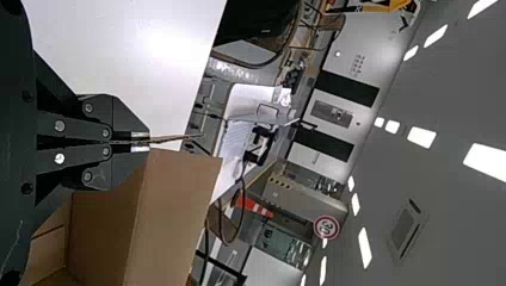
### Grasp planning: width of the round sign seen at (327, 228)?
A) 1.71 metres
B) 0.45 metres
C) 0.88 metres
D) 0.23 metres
B)

